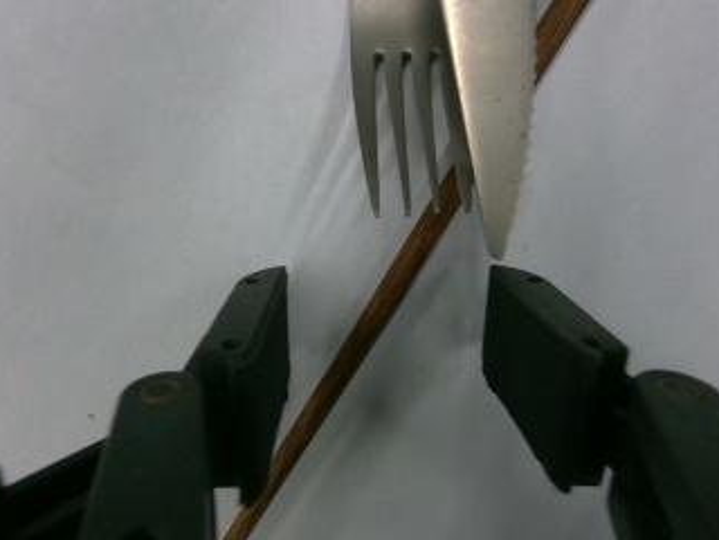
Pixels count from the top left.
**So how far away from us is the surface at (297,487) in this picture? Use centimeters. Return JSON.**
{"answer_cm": 11.9}

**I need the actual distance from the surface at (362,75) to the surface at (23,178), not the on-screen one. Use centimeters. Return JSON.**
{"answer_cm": 8.0}

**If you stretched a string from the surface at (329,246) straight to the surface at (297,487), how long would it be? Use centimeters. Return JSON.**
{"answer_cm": 6.0}

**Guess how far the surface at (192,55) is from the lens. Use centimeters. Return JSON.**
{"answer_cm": 10.5}

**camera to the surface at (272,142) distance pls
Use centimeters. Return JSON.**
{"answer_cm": 10.7}

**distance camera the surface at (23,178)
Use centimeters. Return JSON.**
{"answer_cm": 10.8}

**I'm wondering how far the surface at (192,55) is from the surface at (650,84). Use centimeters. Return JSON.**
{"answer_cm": 10.0}

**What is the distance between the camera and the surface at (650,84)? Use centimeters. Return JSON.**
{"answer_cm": 10.7}

